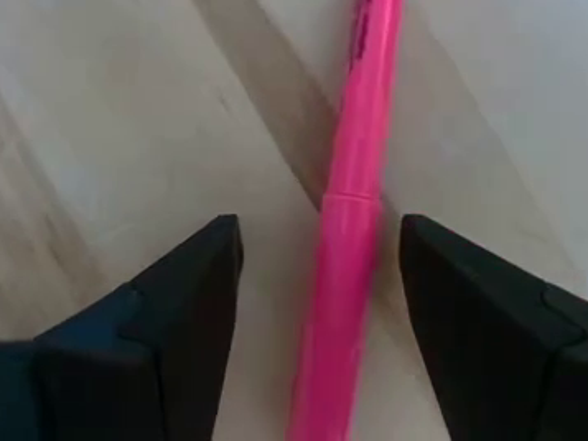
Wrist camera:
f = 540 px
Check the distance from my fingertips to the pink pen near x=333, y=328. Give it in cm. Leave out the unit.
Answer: 1.7
